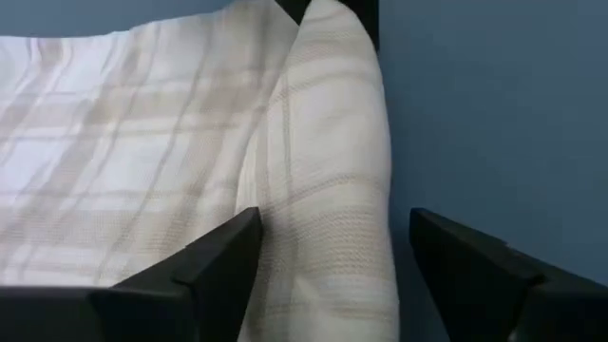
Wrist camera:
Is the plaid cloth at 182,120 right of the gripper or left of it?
left
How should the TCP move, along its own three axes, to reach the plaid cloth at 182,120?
left 75mm / up 27mm / forward 65mm
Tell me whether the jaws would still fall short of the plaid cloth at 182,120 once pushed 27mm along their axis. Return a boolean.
true
